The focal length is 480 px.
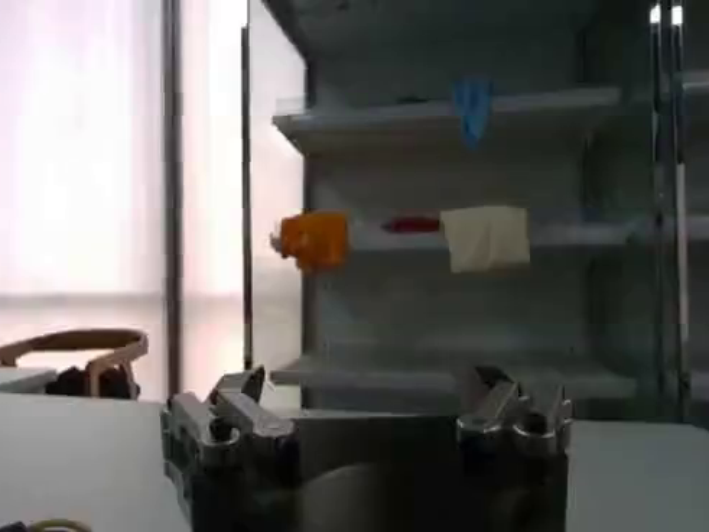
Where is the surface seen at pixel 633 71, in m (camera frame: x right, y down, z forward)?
(0.644, -0.448, 1.110)

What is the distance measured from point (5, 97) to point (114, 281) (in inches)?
42.12

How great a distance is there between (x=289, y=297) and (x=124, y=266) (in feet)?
3.399

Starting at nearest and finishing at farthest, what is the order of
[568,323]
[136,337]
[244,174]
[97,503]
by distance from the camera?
[97,503] < [244,174] < [568,323] < [136,337]

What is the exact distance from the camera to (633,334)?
1170 mm

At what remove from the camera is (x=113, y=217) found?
214.8cm

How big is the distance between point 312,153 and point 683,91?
1.028 m

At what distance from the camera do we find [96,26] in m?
2.163

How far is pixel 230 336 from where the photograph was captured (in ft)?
6.541

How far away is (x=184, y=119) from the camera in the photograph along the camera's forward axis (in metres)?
2.053

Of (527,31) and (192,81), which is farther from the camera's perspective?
(192,81)

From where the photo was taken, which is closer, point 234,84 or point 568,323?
point 568,323

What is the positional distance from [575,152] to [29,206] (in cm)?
236.2

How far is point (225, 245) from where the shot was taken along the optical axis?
78.76 inches

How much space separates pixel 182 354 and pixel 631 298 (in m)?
1.698

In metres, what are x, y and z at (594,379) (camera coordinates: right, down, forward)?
(0.587, 0.277, 1.165)

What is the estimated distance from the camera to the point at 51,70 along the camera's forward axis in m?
2.221

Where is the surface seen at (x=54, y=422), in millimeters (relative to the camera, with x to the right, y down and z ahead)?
(-427, 222, 666)

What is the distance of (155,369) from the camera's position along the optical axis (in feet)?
6.812

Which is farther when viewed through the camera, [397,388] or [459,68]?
[459,68]

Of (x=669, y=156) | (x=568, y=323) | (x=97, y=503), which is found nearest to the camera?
(x=97, y=503)

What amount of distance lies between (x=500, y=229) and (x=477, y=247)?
72 mm

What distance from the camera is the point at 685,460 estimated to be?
50.8cm
